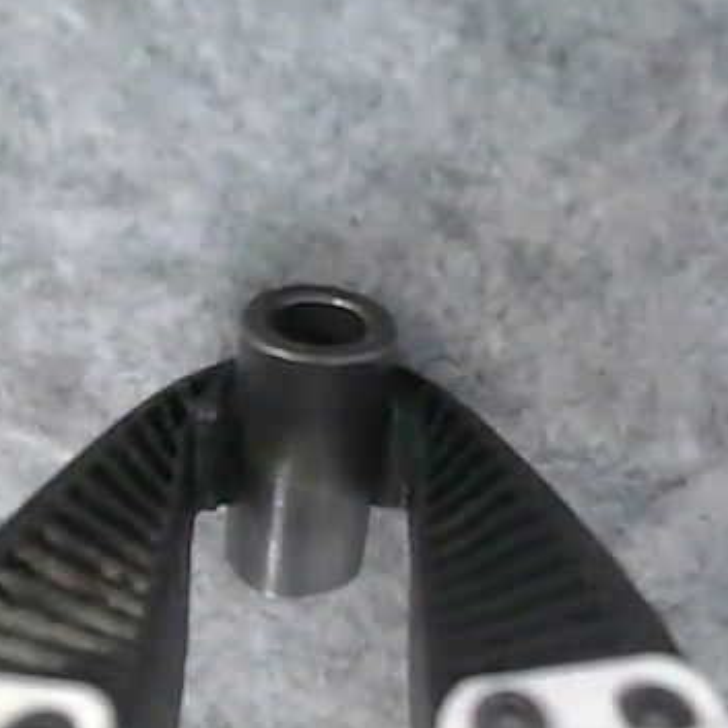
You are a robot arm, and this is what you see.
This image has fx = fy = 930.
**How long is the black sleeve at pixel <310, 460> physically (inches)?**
approx. 1.5 inches

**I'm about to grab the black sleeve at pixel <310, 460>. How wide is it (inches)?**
approx. 0.7 inches

